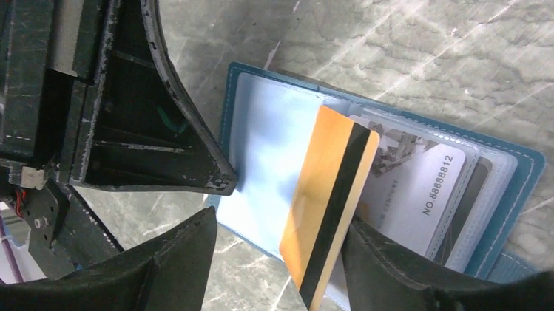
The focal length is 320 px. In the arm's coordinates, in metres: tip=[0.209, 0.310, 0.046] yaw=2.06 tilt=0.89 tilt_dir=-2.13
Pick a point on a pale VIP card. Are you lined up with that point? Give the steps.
Pale VIP card: pixel (417, 162)
Where the gripper would land if lowered vertically: (297, 207)
Gap right in the image ≈ 0.058 m
Gap up in the image ≈ 0.027 m
Image right, in the arm's axes = (cos(yaw), sin(yaw)) = (cos(2.06), sin(2.06)) = (-0.470, 0.883)
Image up, in the arm's axes = (-sin(yaw), cos(yaw)) = (-0.883, -0.470)
Move = gap right × image right + gap up × image up = 0.058 × (-0.470, 0.883) + 0.027 × (-0.883, -0.470) = (-0.051, 0.039) m
New position = tip + move = (0.209, 0.310) + (-0.051, 0.039) = (0.158, 0.349) m
Distance to move = √((-0.051)² + 0.039²) = 0.064 m
Lined up (within 0.02 m)? 0.064 ≥ 0.02, so no
